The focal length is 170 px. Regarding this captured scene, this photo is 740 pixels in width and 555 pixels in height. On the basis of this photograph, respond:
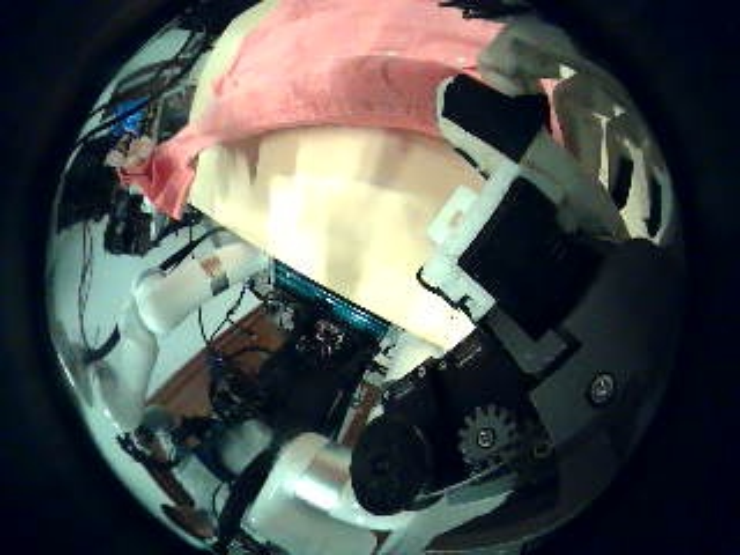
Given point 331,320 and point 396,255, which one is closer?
point 396,255

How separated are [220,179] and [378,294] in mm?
446

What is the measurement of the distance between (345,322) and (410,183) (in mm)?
330

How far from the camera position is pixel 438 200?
0.179 metres

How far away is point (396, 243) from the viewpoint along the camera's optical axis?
8.77 inches

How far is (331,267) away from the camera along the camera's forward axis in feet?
0.932

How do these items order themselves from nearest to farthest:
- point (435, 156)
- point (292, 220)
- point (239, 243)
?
point (435, 156)
point (292, 220)
point (239, 243)

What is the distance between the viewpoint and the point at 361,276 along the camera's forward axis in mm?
268

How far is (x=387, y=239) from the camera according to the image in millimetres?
225

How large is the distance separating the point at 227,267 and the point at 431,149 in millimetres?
419

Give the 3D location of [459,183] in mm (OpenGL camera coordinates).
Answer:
(104, 96, -161)

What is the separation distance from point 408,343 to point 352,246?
19.4 centimetres

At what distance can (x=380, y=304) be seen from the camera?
0.277 m

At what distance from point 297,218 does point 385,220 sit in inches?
5.82

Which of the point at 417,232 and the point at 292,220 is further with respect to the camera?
the point at 292,220

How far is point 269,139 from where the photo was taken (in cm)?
22.0

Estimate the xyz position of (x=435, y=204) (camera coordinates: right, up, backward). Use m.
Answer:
(0.083, 0.077, -0.182)

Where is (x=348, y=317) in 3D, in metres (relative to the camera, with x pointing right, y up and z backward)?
(-0.035, -0.105, -0.395)

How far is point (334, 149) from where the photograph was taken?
0.642 ft

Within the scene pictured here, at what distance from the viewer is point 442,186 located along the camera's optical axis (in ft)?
0.557

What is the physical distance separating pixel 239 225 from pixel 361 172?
32.2 cm

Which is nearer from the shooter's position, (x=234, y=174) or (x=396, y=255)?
(x=396, y=255)

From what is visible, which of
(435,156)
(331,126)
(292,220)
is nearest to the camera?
(435,156)
